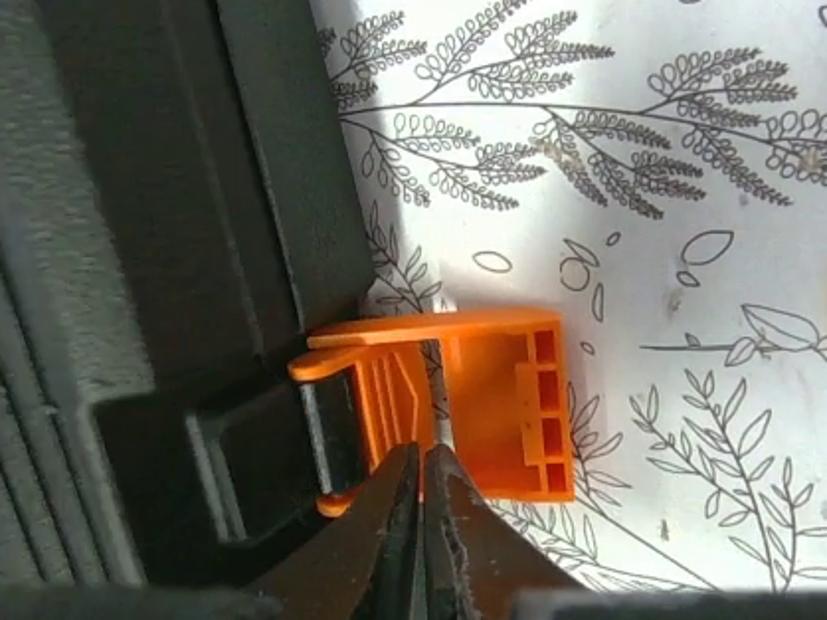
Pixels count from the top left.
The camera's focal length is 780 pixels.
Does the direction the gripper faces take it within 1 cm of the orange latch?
no

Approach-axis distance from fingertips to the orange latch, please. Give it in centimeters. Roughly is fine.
Still 1 cm.

